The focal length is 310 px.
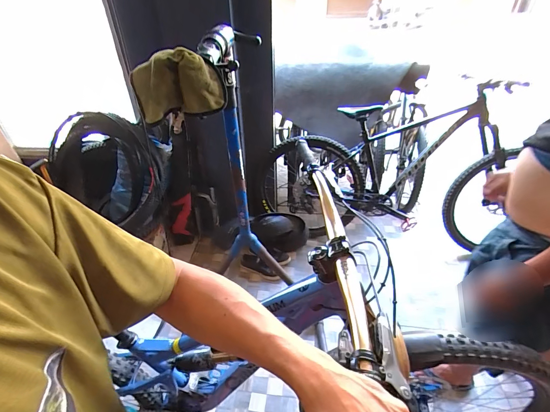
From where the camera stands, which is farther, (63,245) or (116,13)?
(116,13)

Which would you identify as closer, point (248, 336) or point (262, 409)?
point (248, 336)

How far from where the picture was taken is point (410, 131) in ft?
7.303

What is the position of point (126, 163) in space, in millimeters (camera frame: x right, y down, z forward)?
(-803, -229, 1651)

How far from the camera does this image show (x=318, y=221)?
2056 mm

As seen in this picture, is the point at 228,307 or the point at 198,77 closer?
the point at 228,307

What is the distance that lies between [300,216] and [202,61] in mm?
1513

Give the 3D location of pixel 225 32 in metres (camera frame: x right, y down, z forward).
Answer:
(-0.136, -0.474, 0.833)

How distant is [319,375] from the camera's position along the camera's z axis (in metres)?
0.285

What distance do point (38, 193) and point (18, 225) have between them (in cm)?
3.5

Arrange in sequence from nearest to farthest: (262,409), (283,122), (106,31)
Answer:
1. (262,409)
2. (106,31)
3. (283,122)

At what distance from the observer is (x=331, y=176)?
2.475 feet

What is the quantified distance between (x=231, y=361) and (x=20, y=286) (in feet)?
2.224

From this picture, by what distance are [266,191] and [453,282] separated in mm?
1248

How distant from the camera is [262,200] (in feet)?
6.643

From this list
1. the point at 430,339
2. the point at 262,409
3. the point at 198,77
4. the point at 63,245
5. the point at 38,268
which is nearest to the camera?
the point at 38,268

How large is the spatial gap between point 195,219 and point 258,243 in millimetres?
788

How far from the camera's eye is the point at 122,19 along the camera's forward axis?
1397mm

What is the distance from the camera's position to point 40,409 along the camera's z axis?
0.186m

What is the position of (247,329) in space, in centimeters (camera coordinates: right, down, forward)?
(-3.0, 13.3, 32.8)

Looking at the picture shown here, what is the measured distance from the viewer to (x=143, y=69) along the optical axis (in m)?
0.587

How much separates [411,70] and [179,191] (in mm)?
1696

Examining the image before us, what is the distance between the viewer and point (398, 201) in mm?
2317
